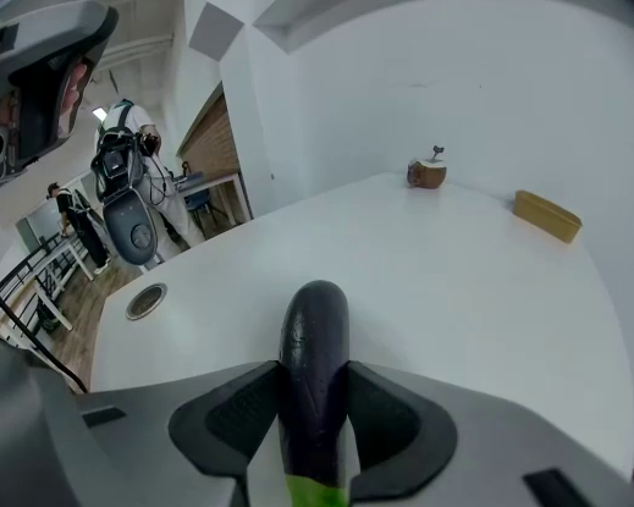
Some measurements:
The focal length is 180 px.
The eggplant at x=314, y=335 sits 101 mm from the camera.
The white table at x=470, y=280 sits 175 mm from the camera.
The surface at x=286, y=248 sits 261 mm from the camera.
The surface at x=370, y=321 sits 150 mm from the camera.
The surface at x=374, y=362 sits 119 mm from the camera.
